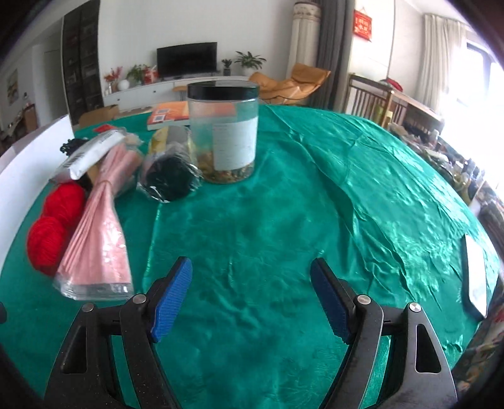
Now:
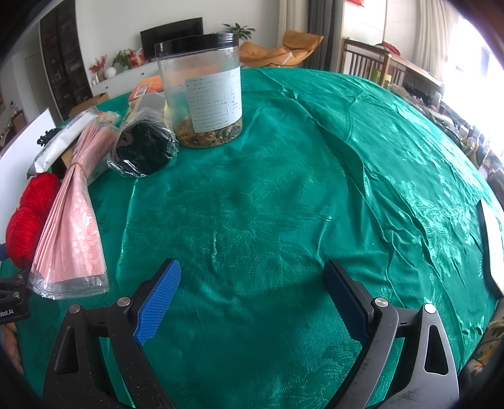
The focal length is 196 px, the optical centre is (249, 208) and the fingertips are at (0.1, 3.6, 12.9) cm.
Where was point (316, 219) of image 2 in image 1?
[311, 252]
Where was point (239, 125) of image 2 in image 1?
[252, 166]
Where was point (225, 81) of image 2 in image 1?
[246, 128]
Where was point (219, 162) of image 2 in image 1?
[234, 198]
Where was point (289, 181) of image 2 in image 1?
[291, 219]
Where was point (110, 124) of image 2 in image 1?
[135, 147]
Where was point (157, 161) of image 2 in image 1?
[180, 191]
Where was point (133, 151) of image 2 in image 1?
[160, 179]
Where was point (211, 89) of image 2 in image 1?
[233, 135]
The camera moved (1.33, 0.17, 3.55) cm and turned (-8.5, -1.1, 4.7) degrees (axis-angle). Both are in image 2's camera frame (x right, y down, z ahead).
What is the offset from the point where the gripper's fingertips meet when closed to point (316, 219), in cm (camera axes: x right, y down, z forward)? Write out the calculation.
Match in image 1: (311, 252)
Lens distortion: small
With the camera's turn undone = (311, 252) rotated by (8.5, 1.1, -4.7) degrees = (316, 217)
Parallax in y = 217 - 219 = -2 px, too small to triangulate
Depth ≈ 13.7 cm
Right of the camera ≈ 4.9 cm
Down from the camera ≈ 0.8 cm
From the fingertips = (right, down, depth) - fingertips = (4.9, 0.8, 13.7) - (0.1, 3.6, 12.9) = (4.8, -2.8, 0.8) cm
Would closing now pinch that exact spot? no
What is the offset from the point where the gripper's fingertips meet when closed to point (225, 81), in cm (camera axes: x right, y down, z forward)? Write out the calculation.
Match in image 1: (246, 128)
Lens distortion: too large to triangulate
Depth ≈ 14.8 cm
Right of the camera ≈ -2.2 cm
Down from the camera ≈ -11.5 cm
From the fingertips = (right, down, depth) - fingertips = (-2.2, -11.5, 14.8) - (0.1, 3.6, 12.9) = (-2.3, -15.1, 1.9) cm
Would closing now pinch that exact spot? no
